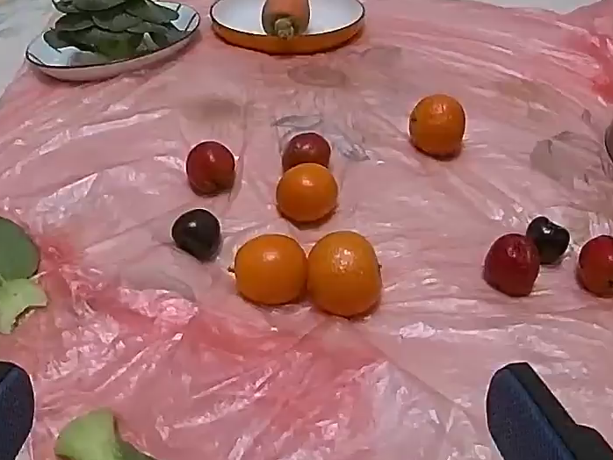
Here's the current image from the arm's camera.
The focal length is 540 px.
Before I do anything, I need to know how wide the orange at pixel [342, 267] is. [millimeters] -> 38 millimeters
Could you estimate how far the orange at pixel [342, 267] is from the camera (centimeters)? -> 27.3 centimeters
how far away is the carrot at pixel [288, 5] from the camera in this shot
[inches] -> 20.4 inches
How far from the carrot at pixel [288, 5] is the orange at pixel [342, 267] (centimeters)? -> 34.1 centimeters
